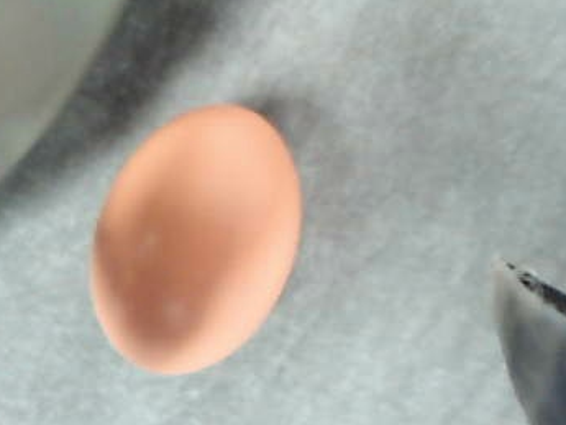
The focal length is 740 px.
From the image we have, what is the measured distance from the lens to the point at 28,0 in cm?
12.6

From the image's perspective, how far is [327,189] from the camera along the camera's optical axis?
0.182 metres

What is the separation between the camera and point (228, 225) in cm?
14.9

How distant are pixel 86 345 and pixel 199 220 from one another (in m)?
0.060

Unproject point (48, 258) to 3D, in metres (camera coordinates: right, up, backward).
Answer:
(-0.060, -0.012, -0.191)

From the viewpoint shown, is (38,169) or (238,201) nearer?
(238,201)

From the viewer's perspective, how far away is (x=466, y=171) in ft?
0.584

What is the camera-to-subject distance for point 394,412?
0.583 ft

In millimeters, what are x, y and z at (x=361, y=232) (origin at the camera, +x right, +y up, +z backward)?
(19, -5, -181)

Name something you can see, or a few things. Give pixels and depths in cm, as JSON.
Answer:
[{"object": "egg", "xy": [197, 238], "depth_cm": 14.8}]

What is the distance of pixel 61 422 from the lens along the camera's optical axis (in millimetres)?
188

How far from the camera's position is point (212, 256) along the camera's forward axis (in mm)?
149

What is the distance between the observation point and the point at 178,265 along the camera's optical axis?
5.83 inches

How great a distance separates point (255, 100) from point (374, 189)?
3.7cm

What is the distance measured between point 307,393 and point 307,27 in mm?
90

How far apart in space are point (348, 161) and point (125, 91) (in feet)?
0.201

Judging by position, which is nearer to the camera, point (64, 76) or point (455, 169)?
point (64, 76)
